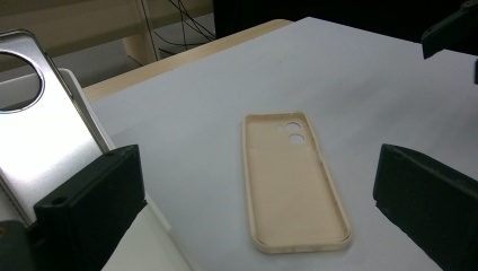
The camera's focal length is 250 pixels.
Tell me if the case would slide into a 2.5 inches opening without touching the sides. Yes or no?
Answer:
no
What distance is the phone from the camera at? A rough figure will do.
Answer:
That's 9 inches.
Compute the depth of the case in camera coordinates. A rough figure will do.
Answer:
Close to 10 inches.
